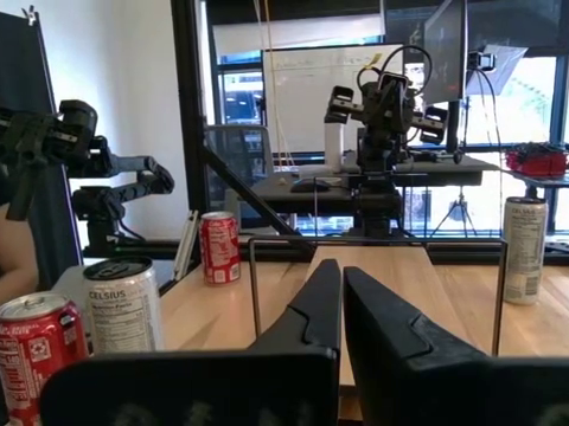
**Question:** Is the gap between the camera and pixel (114, 123) smaller than 4 meters?
a: No
b: Yes
**Answer:** b

**Question:** What distance separates pixel (65, 47) from pixel (202, 271)?
a: 4.25 meters
b: 2.04 meters
**Answer:** b

**Question:** How far away from the viewer does pixel (43, 102) sit?
a: 1.65 meters
b: 0.82 meters
c: 0.58 meters
d: 1.17 meters
**Answer:** a

**Question:** please estimate depth for pixel (159, 30)
a: 2.68 meters
b: 10.06 meters
c: 6.47 meters
d: 4.16 meters
**Answer:** a

